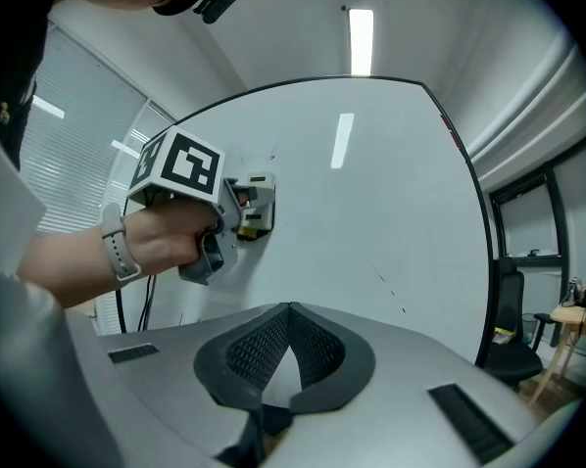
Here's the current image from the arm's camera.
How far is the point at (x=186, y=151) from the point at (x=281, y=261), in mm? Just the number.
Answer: 220
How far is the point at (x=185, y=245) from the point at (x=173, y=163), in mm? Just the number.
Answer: 84
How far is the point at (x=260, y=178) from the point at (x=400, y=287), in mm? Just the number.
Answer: 324
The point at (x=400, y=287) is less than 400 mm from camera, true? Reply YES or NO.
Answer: YES
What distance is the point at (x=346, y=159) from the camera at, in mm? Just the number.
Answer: 271
